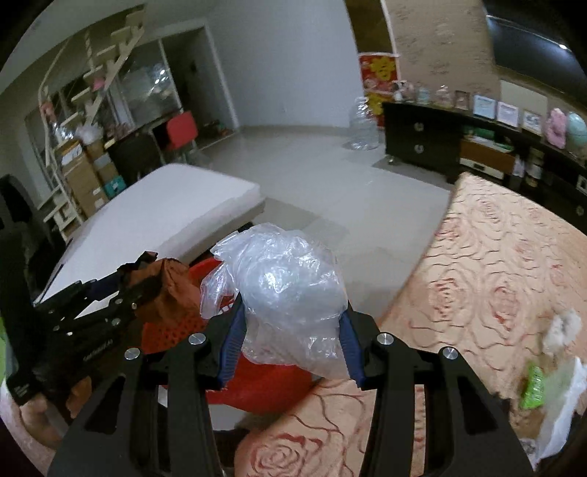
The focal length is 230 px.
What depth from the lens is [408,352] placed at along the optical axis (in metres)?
0.067

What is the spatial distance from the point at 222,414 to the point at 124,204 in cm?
81.4

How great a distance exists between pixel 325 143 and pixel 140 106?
268.9 cm

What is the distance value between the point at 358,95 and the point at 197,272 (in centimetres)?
200.2

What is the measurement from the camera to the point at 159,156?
1882 mm

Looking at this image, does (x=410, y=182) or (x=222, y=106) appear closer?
(x=410, y=182)

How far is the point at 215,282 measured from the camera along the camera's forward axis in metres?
0.140

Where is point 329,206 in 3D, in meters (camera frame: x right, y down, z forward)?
(0.198, -0.186, 1.165)

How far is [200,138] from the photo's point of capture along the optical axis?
11.969ft

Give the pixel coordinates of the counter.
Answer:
[495,264]

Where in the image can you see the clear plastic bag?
(286, 290)

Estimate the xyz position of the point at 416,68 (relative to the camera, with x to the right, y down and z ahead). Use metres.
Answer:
(0.897, -1.243, 1.072)

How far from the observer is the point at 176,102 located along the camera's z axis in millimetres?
2585

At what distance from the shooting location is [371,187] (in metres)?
1.217

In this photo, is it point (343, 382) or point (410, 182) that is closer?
point (343, 382)

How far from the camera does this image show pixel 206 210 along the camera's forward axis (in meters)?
0.497

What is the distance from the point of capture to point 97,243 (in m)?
0.517

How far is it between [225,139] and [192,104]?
181.9cm

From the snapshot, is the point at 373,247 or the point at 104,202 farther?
the point at 104,202
